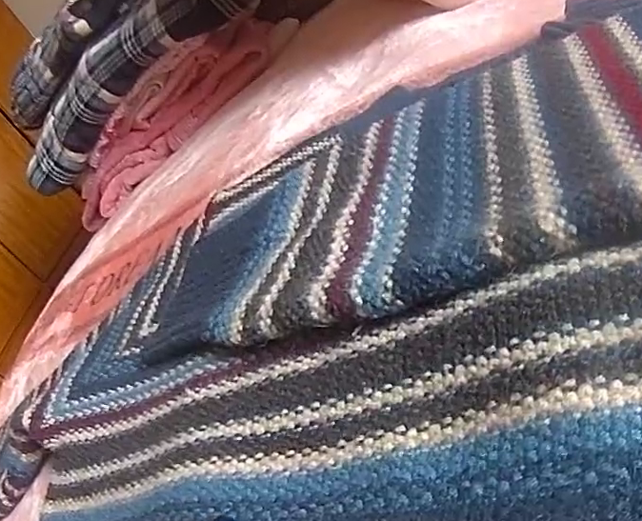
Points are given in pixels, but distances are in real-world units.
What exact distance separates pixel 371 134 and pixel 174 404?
0.533ft

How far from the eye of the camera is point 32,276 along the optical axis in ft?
6.421

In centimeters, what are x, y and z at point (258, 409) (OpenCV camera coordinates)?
(-2.4, 5.4, 21.2)

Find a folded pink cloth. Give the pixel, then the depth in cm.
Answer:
(181, 112), 94.2 cm

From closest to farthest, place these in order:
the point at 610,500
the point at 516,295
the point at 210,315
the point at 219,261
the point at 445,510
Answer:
the point at 610,500 → the point at 445,510 → the point at 516,295 → the point at 210,315 → the point at 219,261

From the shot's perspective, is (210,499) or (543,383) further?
(210,499)

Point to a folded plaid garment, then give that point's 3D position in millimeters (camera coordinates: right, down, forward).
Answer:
(133,17), at (-311, -378, 830)

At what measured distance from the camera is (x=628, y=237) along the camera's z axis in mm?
141

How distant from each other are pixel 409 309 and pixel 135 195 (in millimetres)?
761

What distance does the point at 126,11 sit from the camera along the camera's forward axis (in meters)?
0.848

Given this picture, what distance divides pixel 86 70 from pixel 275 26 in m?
0.331

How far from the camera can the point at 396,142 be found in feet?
0.890

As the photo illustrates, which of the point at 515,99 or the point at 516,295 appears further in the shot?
the point at 515,99

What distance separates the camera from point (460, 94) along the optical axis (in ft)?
0.866

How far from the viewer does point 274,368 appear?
0.733ft

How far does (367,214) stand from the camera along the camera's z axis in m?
0.242

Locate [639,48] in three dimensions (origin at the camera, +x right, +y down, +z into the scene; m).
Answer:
(0.118, -0.089, 0.195)

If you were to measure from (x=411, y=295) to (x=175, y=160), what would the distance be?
2.350 feet

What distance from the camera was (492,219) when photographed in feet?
0.586
